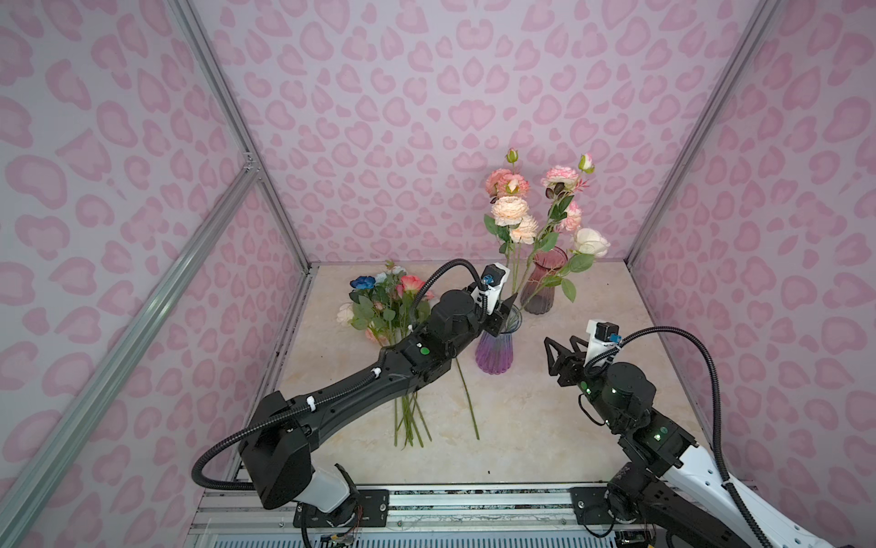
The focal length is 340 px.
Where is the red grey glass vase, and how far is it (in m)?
(537, 297), 1.040 m
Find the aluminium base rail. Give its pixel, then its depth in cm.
(435, 508), 76.2 cm
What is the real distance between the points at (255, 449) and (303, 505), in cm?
41.0
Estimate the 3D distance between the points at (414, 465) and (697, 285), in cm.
89.7
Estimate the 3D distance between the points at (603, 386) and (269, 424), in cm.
49.9
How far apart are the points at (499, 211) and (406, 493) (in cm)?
66.2
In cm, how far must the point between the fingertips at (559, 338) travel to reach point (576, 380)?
10.7
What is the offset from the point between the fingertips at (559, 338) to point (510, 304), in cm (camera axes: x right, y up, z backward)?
-12.1, 7.6, 8.9
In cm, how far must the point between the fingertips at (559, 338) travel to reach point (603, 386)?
17.8
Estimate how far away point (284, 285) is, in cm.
115.1
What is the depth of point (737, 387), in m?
0.829
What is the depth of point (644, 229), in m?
1.143
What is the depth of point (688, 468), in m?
0.500
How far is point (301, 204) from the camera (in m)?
1.085
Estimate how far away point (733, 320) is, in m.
0.845
